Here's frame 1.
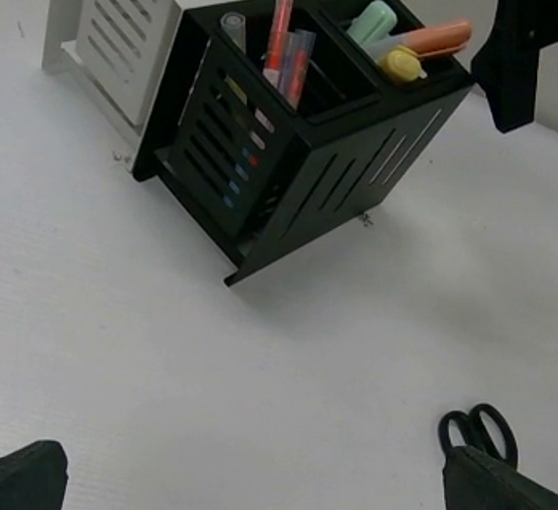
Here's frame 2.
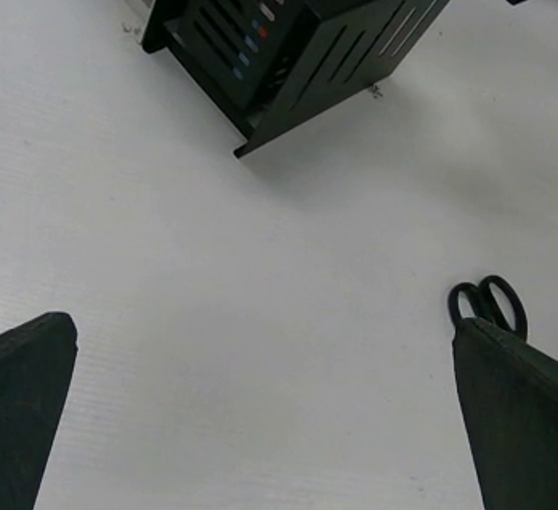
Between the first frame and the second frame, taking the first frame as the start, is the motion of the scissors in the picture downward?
no
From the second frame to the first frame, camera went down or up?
up
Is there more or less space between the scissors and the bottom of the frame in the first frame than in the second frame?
less
